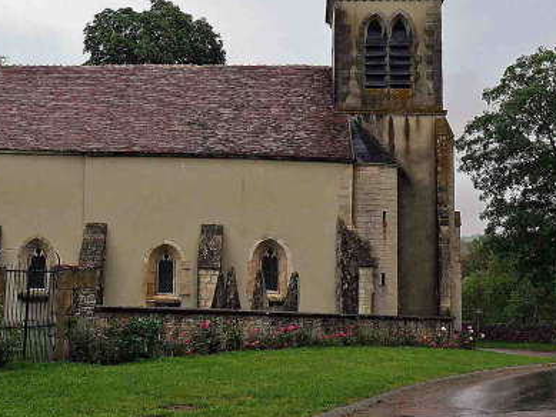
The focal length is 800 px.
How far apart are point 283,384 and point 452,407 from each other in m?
2.80

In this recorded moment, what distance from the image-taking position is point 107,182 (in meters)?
27.2

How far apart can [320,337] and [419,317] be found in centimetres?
370

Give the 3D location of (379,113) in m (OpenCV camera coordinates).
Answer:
(3.66, -3.44, 28.83)

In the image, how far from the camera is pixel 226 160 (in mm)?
27246

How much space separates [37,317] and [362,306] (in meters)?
11.6

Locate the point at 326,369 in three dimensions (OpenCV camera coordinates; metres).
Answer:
(0.95, 3.15, 16.18)

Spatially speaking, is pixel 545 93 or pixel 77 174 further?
pixel 545 93

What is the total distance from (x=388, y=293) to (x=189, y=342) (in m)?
10.5

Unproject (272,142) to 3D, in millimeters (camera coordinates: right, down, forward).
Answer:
(-202, -2311, 27649)

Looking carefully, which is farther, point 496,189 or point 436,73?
point 496,189

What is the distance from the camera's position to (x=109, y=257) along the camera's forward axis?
27062mm

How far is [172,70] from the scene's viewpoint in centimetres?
3076

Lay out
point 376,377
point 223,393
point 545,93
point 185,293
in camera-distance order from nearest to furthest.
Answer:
point 223,393
point 376,377
point 185,293
point 545,93

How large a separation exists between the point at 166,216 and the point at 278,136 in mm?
4759

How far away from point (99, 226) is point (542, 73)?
24297mm

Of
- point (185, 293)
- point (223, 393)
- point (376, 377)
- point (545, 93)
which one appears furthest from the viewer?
point (545, 93)

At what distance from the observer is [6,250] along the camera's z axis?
89.3 ft

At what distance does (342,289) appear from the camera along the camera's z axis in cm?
2584

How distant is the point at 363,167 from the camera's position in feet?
90.2

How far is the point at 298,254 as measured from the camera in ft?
88.7

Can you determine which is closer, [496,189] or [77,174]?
[77,174]

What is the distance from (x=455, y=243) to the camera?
28.3 meters
